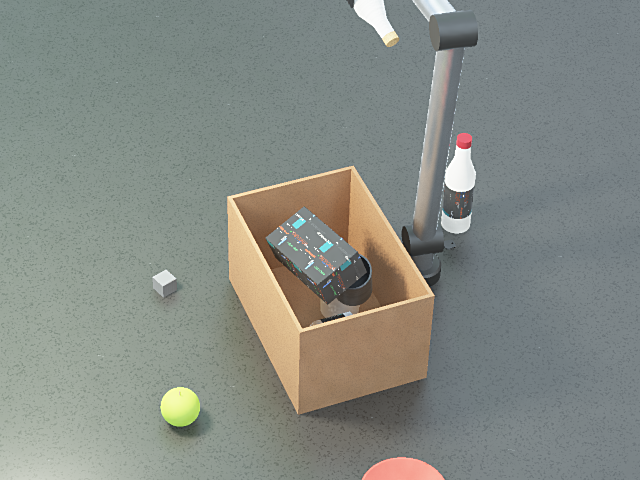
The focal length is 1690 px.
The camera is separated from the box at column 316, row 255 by ten feet.
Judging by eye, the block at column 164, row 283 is eleven feet from the camera.
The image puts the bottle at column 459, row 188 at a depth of eleven feet.
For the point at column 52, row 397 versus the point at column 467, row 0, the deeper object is the point at column 467, row 0.
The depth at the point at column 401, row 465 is ten feet.
